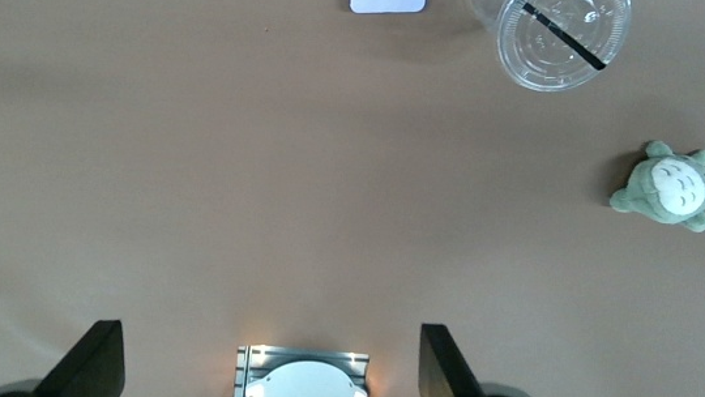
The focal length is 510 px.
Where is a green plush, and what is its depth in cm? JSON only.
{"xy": [670, 188], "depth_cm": 54.3}
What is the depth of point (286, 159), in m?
0.591
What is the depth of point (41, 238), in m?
0.641
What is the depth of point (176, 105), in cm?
55.6
